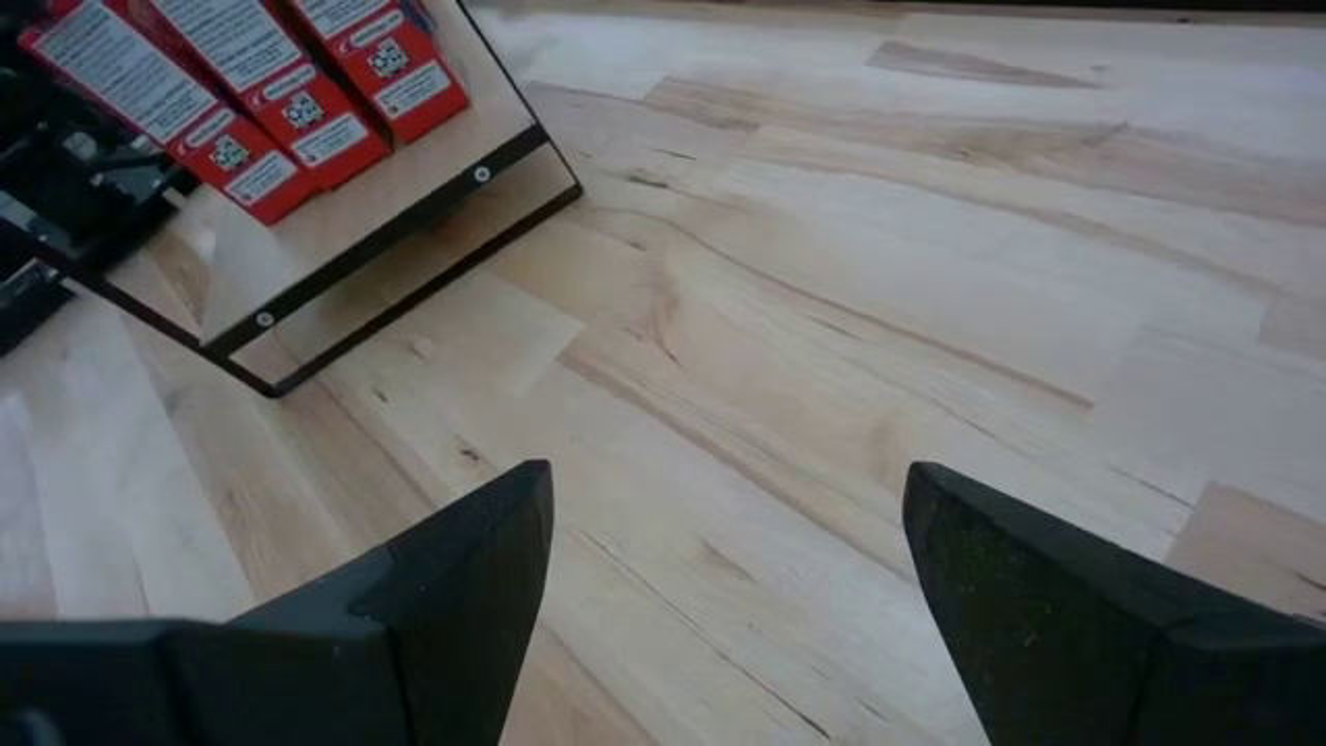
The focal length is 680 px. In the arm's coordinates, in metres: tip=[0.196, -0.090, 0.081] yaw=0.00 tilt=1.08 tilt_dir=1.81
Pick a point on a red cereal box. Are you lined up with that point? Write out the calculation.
Red cereal box: pixel (251, 44)
Where the gripper would land if it went straight down: (862, 661)
Offset right in the image: about -0.214 m
Offset up in the image: about 0.263 m
Image right, in the arm's axes = (cos(yaw), sin(yaw)) = (cos(0.00), sin(0.00)) = (1.000, 0.000)
Image up, in the arm's axes = (-sin(yaw), cos(yaw)) = (0.000, 1.000)
Move = offset right * image right + offset up * image up = -0.214 * (1.000, 0.000) + 0.263 * (0.000, 1.000) = (-0.214, 0.263) m
New position = tip + move = (0.196, -0.090) + (-0.214, 0.263) = (-0.018, 0.173) m
Distance to move = sqrt((-0.214)^2 + 0.263^2) = 0.339 m
Lined up (within 0.02 m)? 0.339 >= 0.02, so no
